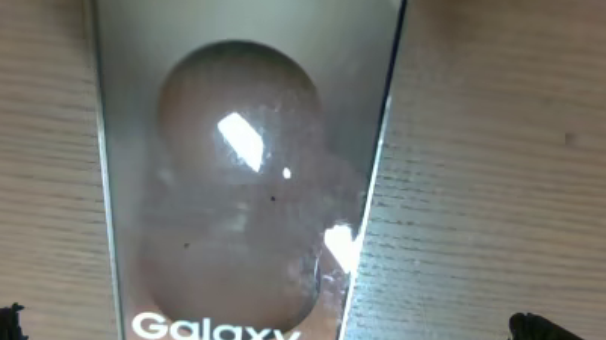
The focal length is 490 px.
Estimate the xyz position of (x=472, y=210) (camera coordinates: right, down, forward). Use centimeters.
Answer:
(5.4, 1.3, 15.9)

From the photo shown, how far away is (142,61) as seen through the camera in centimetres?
12.1

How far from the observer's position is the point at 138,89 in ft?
0.409

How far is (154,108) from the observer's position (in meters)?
0.127

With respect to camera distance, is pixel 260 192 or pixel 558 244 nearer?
pixel 260 192

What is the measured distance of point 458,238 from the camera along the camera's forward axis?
0.164m

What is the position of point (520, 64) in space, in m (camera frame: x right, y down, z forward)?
(0.060, -0.029, 0.138)

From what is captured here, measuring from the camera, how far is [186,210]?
0.142 metres

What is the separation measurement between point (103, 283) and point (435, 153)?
0.120 meters

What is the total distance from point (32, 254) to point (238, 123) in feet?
0.301

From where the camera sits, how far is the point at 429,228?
162mm

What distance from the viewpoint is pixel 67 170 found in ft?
0.485

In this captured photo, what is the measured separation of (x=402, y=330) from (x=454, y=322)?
1.9 centimetres

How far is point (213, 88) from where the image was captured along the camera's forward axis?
12.5cm

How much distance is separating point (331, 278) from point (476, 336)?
0.069 meters

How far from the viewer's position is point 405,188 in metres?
0.155

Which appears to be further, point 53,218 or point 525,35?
point 53,218

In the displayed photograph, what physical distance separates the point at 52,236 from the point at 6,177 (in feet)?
0.079

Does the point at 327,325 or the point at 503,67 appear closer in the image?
the point at 503,67

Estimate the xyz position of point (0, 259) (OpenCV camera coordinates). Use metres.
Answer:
(-0.104, 0.031, 0.163)

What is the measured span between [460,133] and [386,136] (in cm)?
2.2
